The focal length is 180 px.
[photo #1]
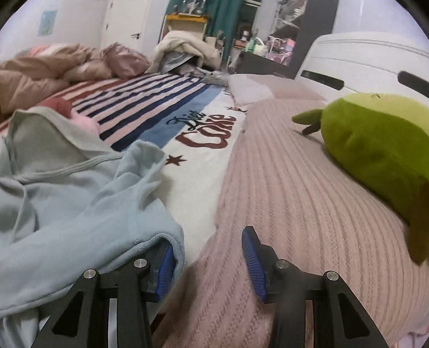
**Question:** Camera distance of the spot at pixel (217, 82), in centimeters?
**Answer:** 93.2

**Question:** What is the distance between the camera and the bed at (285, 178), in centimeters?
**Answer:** 17.5

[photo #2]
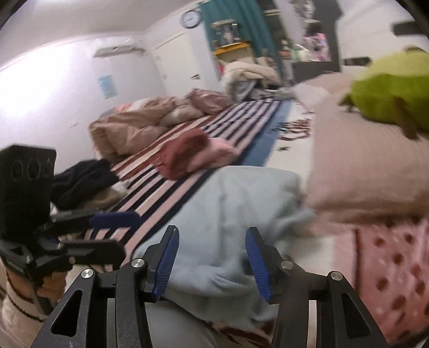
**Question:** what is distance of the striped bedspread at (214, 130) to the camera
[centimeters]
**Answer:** 85.8

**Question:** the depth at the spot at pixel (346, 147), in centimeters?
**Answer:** 23.1

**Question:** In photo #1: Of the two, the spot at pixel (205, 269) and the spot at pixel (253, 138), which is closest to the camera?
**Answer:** spot at pixel (205, 269)

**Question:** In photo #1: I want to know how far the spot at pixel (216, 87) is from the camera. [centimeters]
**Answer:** 86.7

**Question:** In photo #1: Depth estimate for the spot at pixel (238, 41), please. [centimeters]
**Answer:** 214.4

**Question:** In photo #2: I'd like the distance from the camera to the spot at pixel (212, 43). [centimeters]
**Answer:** 245.7

